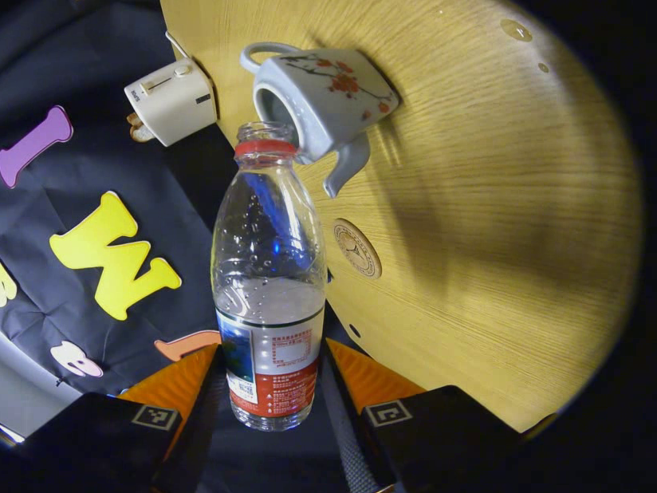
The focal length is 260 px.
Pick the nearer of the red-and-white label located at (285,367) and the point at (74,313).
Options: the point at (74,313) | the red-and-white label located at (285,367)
the red-and-white label located at (285,367)
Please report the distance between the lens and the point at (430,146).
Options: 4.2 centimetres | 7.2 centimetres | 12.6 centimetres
12.6 centimetres
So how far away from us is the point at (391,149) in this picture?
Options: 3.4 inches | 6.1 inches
6.1 inches
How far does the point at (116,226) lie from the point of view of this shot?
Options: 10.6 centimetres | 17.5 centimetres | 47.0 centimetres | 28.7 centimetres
47.0 centimetres
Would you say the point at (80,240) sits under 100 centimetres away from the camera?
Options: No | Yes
Yes
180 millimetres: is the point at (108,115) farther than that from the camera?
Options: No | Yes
Yes
